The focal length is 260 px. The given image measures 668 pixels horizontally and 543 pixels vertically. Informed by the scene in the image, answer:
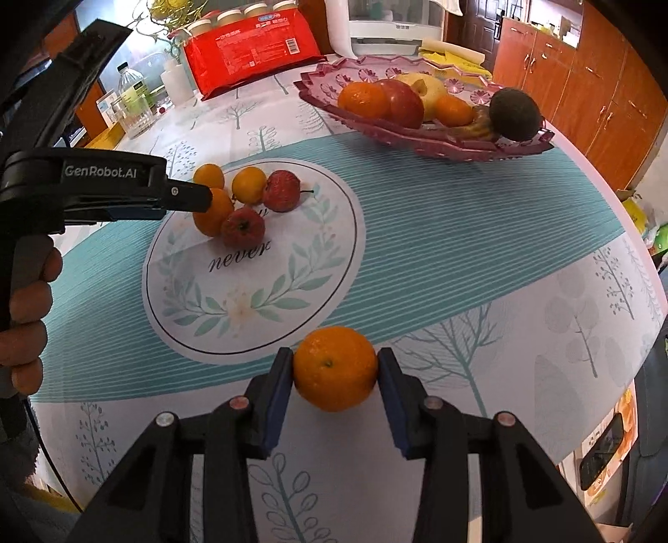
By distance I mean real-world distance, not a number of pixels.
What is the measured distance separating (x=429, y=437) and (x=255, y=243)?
0.16 metres

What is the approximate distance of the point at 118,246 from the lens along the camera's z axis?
0.687 feet

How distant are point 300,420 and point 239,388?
4.3cm

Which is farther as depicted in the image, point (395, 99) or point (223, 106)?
point (223, 106)

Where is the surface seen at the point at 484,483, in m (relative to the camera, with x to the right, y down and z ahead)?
(0.048, 0.063, 0.053)

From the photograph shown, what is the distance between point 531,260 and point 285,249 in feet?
0.66

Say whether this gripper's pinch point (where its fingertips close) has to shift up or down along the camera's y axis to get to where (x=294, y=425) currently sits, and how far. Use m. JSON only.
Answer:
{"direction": "down", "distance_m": 0.043}

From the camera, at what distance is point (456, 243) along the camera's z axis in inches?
6.98

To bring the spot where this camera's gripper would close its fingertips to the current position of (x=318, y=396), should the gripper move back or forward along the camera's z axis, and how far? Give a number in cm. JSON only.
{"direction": "back", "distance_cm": 2.7}

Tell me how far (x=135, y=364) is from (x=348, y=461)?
6.82 inches

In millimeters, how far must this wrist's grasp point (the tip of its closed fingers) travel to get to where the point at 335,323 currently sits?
31

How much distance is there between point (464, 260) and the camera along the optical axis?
170 mm

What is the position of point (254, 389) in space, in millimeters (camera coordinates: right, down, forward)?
(-31, 39, 89)

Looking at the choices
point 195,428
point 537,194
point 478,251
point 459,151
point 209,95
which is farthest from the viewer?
point 209,95

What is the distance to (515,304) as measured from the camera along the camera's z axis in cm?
15.2

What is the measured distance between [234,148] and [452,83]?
0.31m

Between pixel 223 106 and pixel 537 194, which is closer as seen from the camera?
pixel 537 194

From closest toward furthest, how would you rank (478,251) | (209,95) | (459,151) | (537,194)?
(459,151) < (478,251) < (537,194) < (209,95)

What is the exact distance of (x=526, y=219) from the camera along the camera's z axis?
0.18 meters

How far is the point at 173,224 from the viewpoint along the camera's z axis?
21.1 centimetres

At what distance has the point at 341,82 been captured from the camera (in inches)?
9.44

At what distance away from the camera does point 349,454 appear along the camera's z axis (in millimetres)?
122

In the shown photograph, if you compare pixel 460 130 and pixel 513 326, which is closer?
pixel 513 326

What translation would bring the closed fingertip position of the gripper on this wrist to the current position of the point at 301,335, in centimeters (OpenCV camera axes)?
(-2.2, -0.7, 2.6)

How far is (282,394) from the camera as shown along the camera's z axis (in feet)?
0.30

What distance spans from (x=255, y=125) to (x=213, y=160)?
82mm

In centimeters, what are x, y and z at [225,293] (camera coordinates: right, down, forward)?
(-7.8, 0.5, 17.2)
